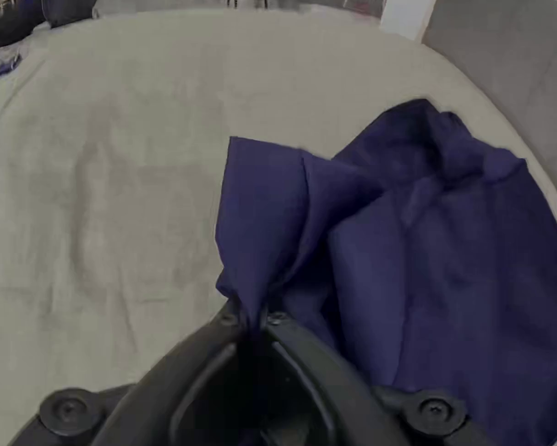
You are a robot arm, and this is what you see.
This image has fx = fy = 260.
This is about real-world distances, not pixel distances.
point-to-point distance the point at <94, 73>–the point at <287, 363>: 46.6 cm
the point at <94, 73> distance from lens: 29.9 cm
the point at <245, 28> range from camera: 45.2 cm
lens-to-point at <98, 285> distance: 16.2 cm
